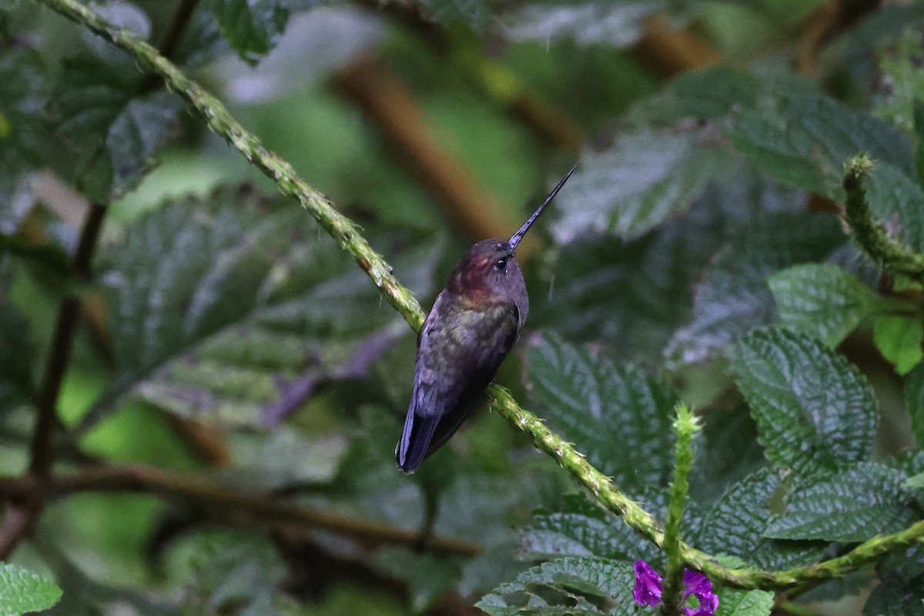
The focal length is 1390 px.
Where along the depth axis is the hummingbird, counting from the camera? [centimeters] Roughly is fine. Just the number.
42
